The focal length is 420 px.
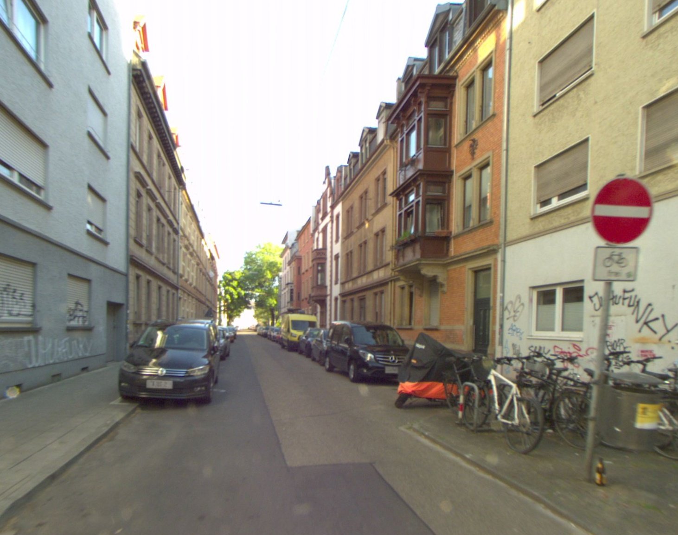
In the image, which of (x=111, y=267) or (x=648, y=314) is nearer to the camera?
(x=648, y=314)

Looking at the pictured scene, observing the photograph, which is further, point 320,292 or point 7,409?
point 320,292

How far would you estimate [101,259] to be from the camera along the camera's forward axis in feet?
41.0

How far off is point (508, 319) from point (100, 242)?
40.3 feet

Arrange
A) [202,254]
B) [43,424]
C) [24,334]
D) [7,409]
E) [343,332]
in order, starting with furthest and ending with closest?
[202,254] → [343,332] → [24,334] → [7,409] → [43,424]

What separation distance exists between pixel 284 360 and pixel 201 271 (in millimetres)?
27395

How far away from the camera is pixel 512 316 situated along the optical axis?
41.9 feet

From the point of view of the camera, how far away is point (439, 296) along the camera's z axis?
1733 cm

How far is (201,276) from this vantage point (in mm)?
44921

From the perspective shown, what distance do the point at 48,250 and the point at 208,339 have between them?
13.8 feet

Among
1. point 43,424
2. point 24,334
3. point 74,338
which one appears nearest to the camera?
point 43,424

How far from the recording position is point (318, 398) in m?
9.47

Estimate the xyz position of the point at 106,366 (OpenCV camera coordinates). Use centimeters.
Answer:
(-813, 336, 1335)

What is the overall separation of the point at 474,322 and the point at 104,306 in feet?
40.0

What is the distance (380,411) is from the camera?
8.27 metres

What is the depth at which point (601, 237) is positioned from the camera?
411 centimetres

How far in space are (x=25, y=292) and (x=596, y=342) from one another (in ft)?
39.3

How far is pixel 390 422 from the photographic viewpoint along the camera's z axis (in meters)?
7.41

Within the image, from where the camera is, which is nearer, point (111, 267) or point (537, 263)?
point (537, 263)

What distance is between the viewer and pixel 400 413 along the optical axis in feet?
26.6

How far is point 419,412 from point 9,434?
713 centimetres

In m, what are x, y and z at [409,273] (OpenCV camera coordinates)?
(2.80, 0.38, 18.61)

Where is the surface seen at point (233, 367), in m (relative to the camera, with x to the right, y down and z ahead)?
(-4.21, 3.91, 15.87)
